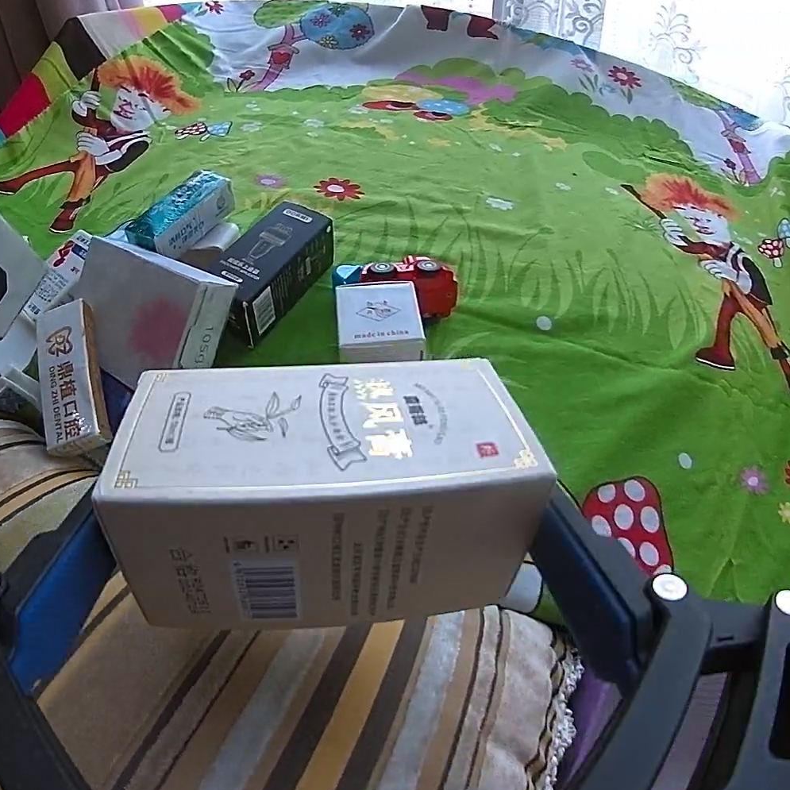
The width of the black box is 5 centimetres.
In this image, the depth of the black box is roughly 27 centimetres.
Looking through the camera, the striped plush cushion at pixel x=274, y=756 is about 10 centimetres away.
